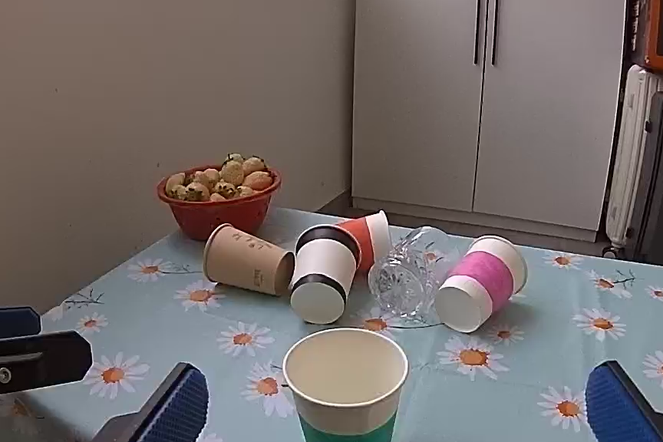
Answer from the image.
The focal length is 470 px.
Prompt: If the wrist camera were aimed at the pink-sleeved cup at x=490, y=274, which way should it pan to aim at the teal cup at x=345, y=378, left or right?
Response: left

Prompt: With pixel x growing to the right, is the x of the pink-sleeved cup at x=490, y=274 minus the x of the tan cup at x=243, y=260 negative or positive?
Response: positive

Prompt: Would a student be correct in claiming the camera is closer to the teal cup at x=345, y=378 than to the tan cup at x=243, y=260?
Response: yes

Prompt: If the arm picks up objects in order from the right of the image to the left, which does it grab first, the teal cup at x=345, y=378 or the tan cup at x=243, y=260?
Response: the teal cup

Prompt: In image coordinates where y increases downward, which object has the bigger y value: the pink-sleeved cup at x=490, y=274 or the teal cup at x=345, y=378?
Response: the teal cup

